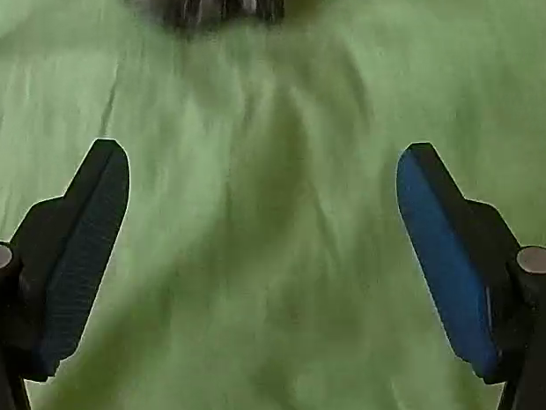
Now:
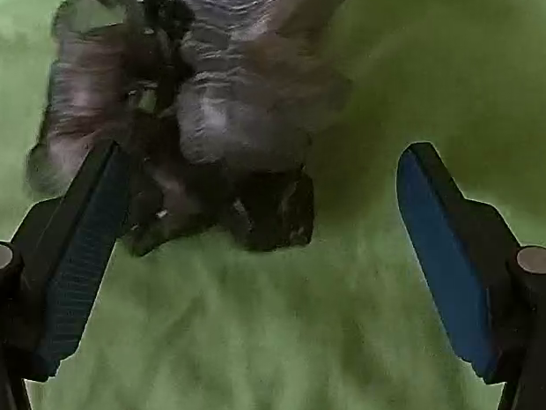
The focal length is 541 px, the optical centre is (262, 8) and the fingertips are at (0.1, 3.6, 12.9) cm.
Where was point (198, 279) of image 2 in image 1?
[211, 49]
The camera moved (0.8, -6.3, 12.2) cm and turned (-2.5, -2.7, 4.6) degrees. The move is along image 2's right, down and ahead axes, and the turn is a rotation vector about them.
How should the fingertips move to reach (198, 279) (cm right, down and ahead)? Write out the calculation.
Match in image 1: (211, 49)
Lens distortion: too large to triangulate
Depth by eye ~ 13.5 cm
Right of the camera ~ -1.8 cm
Down from the camera ~ 7.4 cm
From the fingertips = (right, down, depth) - fingertips = (-1.8, 7.4, 13.5) - (0.1, 3.6, 12.9) = (-1.9, 3.8, 0.6) cm
Would the fingertips close on that exact spot? no
